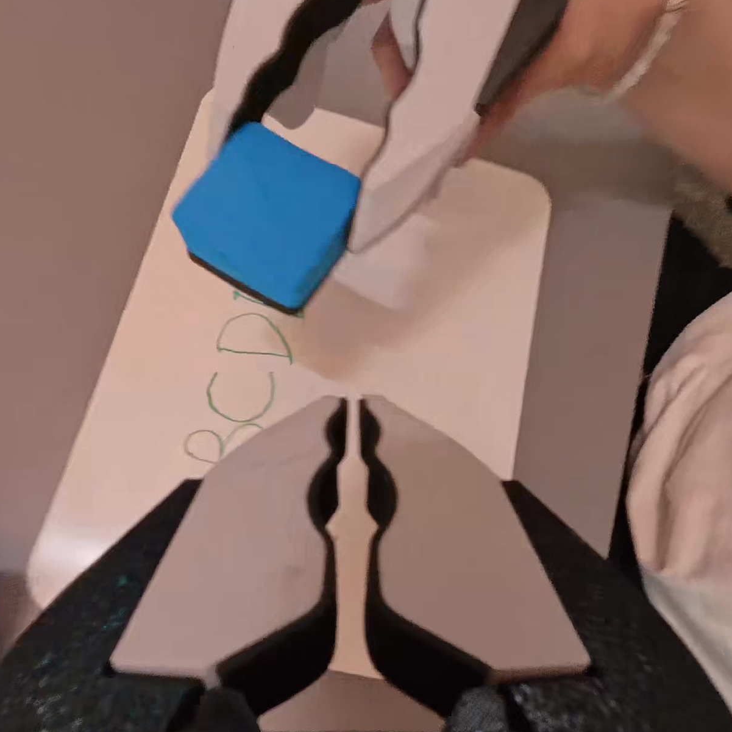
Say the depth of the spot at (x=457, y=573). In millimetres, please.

72 mm

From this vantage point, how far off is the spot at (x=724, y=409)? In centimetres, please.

36.5 cm

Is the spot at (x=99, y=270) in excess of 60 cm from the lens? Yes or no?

No

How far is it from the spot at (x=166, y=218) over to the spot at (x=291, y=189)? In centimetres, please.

15.4 cm

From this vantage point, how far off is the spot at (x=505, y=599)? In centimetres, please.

6.8 cm

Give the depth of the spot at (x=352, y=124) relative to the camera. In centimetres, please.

34.3 cm

